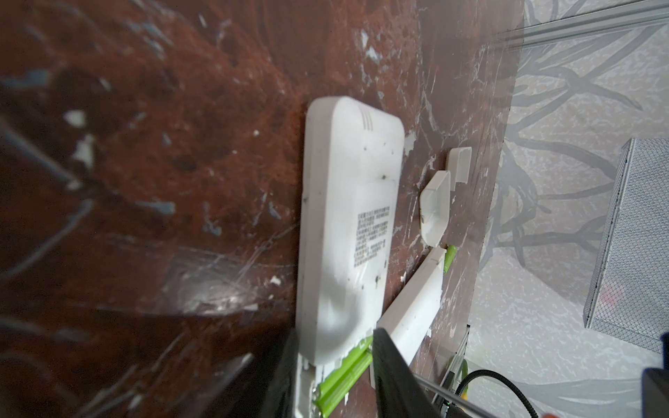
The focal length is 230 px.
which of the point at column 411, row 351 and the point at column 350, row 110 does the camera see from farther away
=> The point at column 411, row 351, by depth.
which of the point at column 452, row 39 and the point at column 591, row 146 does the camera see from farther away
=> The point at column 591, row 146, by depth.
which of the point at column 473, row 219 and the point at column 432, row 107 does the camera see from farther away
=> The point at column 473, row 219, by depth.
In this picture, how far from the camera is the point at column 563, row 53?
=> It's about 55.9 cm away.
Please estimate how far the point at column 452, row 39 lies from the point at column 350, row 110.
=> Roughly 17.3 cm.
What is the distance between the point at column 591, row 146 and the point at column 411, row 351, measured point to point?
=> 67.0 cm or so.
